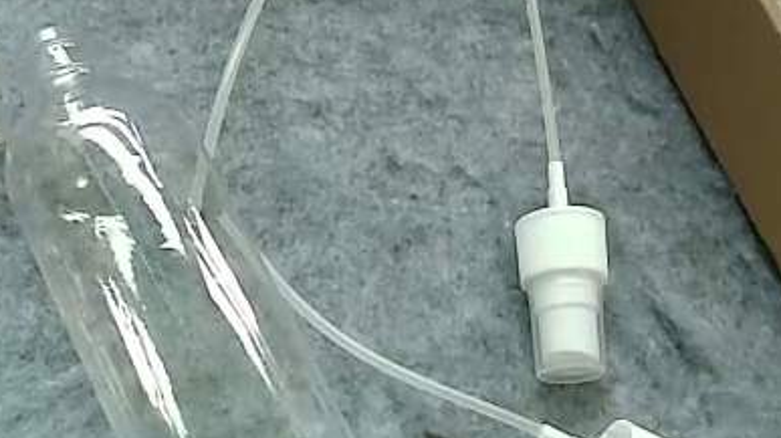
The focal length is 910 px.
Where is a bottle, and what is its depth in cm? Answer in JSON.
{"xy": [192, 348], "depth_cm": 20.8}
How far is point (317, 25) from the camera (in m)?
0.254
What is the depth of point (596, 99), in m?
0.271
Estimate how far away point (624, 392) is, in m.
0.234
